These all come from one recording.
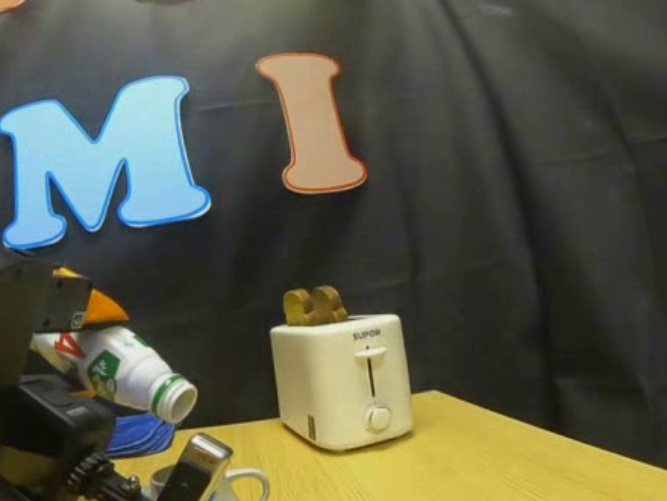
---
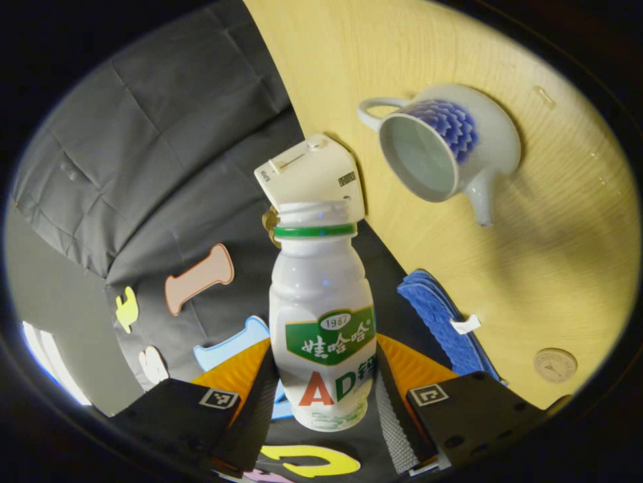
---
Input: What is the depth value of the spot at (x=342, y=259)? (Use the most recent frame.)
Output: 96 mm.
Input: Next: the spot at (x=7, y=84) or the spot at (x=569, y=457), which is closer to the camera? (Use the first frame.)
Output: The spot at (x=569, y=457).
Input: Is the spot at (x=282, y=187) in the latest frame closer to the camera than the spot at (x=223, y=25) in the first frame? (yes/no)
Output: Yes.
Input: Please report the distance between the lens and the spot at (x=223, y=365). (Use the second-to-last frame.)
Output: 720 mm.
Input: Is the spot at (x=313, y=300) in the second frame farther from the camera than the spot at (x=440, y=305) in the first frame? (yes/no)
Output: No.
